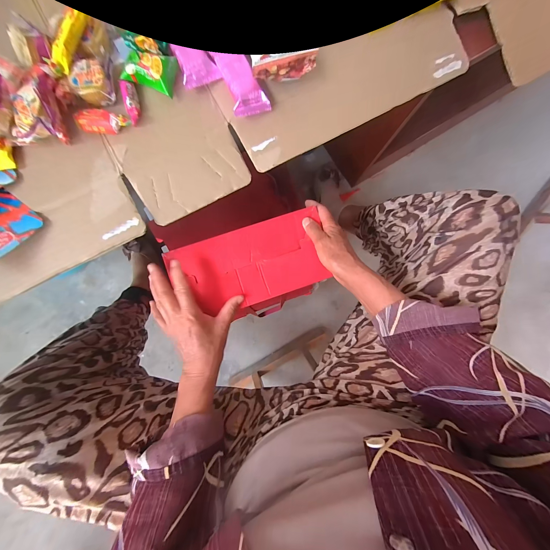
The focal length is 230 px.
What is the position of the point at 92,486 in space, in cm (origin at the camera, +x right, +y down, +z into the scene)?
(-21.7, 25.1, 27.9)

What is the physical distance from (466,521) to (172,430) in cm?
27.8

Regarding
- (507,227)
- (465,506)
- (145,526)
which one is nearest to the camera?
(465,506)

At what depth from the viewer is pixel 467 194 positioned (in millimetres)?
336

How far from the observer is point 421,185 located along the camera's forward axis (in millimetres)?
1010

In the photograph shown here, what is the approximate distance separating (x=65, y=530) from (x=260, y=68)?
1312 millimetres

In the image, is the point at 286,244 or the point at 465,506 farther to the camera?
the point at 286,244

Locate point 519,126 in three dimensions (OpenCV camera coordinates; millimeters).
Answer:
(862, -523, 829)

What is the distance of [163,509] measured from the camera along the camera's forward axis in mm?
246

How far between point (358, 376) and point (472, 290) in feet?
0.64

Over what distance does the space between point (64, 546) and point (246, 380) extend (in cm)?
80.4

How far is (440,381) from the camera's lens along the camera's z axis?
0.26 m

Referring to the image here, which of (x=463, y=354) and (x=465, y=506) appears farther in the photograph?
(x=463, y=354)

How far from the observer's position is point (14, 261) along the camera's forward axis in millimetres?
265

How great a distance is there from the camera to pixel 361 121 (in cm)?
30.8

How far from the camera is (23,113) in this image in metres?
0.24

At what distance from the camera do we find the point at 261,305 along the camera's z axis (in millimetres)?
636

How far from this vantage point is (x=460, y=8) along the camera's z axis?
1.018 ft

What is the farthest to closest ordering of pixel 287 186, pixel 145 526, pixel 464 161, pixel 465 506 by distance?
pixel 464 161 > pixel 287 186 > pixel 145 526 > pixel 465 506

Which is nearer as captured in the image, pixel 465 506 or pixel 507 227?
pixel 465 506

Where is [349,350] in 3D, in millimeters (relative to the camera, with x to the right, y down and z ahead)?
(124, 126, 391)

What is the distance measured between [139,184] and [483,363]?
17.09 inches

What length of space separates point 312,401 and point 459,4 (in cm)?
58.1
